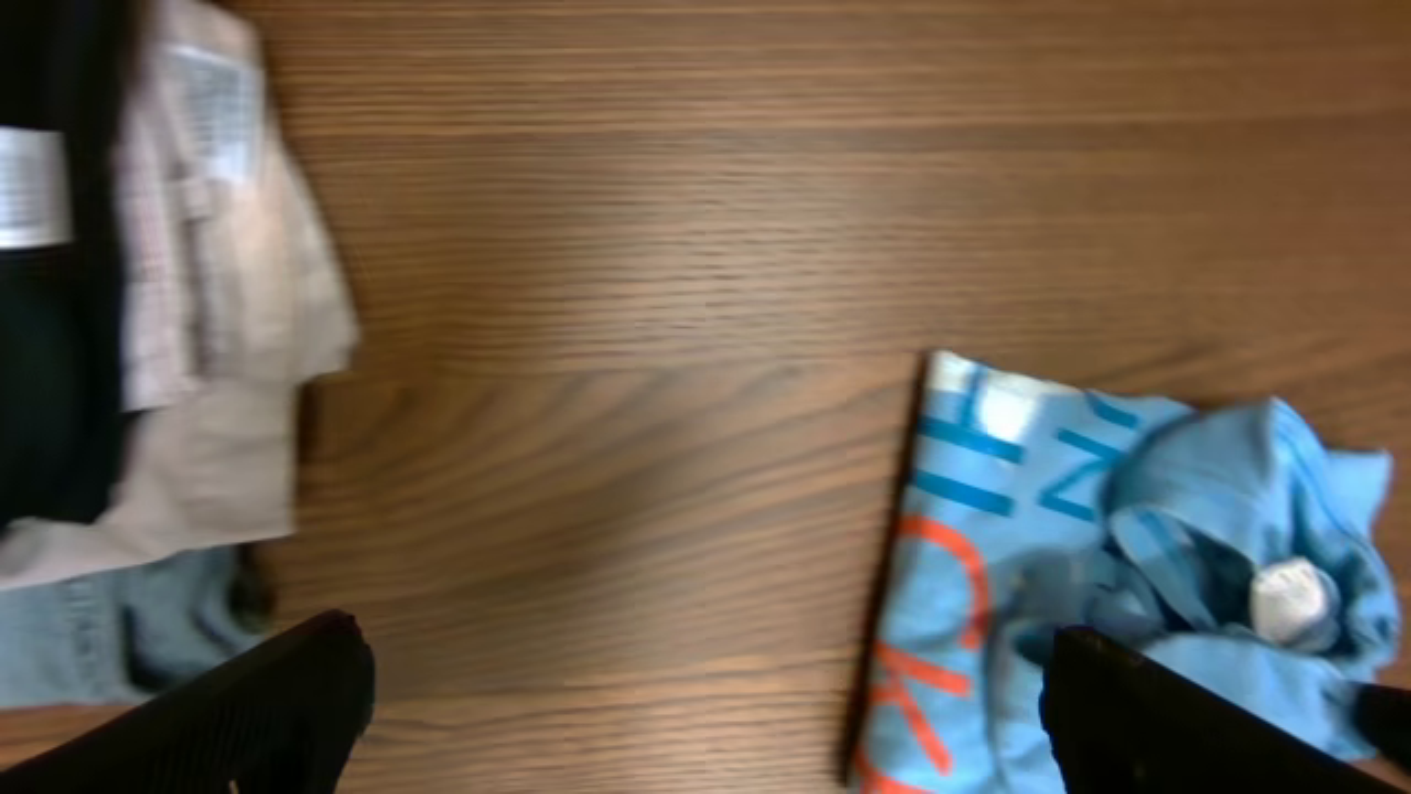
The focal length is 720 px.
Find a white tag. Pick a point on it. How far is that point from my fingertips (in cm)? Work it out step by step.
Where the fingertips would meet: at (700, 652), depth ≈ 9.5 cm
White tag: at (36, 228), depth ≈ 16.3 cm
Ahead = object depth - fingertip depth = 16.3 - 9.5 = 6.8 cm
Right of the fingertips ≈ -15.4 cm
Down from the fingertips ≈ -7.3 cm
Straight-line distance = sqrt(ahead^2 + right^2 + down^2) = sqrt(6.8^2 + (-15.4)^2 + (-7.3)^2) = 18.3 cm
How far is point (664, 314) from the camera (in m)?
0.28
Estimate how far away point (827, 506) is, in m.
0.29
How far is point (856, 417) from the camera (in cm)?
29.0
